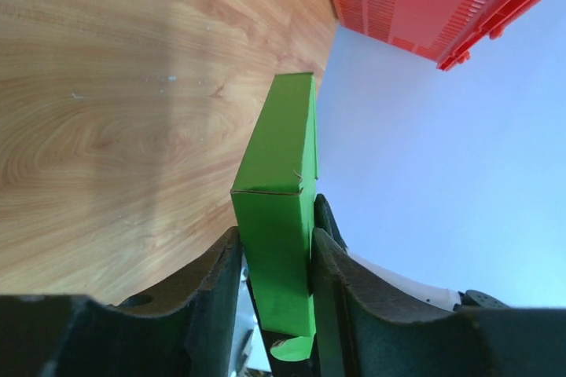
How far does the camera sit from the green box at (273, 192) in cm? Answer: 11 cm
